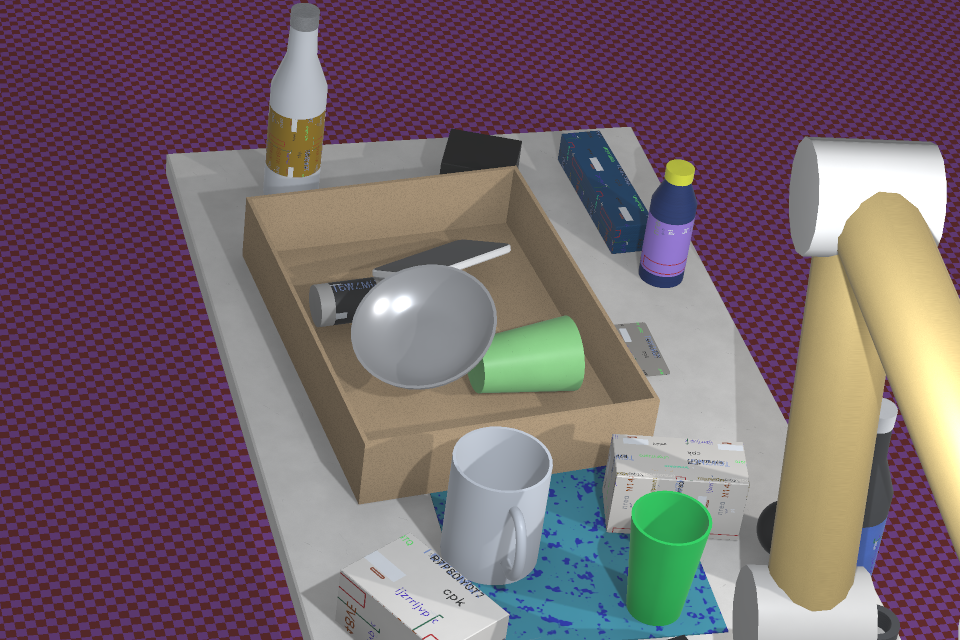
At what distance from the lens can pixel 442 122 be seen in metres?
4.21

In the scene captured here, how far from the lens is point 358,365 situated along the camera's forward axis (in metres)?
2.74

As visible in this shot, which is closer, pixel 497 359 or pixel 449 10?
pixel 497 359

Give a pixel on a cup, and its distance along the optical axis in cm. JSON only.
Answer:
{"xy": [532, 359], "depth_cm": 268.6}

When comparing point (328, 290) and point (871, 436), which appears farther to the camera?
point (328, 290)

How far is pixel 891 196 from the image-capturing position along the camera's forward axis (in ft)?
7.03

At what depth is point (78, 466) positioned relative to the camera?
349.8 cm

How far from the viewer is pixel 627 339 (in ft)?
9.28

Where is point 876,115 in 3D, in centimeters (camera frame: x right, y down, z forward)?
(63.3, -32.7, 436.4)

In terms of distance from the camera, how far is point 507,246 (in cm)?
285.3

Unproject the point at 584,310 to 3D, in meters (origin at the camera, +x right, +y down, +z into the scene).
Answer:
(0.106, -0.010, 2.780)

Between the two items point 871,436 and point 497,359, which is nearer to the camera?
point 871,436

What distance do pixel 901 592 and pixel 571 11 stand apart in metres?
1.40

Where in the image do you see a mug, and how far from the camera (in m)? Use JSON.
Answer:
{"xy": [495, 505], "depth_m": 2.455}

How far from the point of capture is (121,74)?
422.0 cm

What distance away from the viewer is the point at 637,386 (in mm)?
2673

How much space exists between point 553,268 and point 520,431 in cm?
36.9

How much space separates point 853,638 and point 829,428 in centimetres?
19.5

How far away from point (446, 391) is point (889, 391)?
4.059 feet
